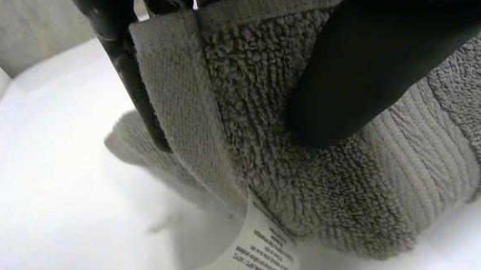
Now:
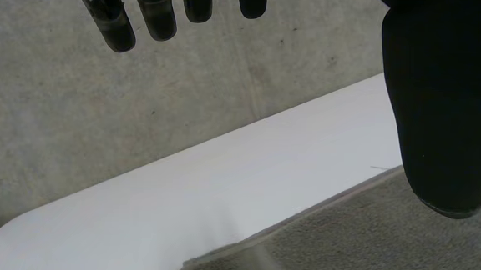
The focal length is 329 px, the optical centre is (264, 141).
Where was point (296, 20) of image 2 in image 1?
out of view
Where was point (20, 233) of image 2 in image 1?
[36, 78]
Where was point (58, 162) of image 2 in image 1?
[58, 8]
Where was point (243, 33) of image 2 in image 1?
out of view
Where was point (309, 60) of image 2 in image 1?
out of view
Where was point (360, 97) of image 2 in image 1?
out of view
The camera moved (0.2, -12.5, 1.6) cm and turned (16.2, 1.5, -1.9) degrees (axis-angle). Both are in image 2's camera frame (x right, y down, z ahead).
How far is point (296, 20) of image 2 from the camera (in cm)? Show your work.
Match in image 1: out of view, so can't triangulate
Estimated depth ≈ 71.1 cm
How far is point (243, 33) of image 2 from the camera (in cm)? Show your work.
Match in image 1: out of view, so can't triangulate
Estimated depth ≈ 68.1 cm
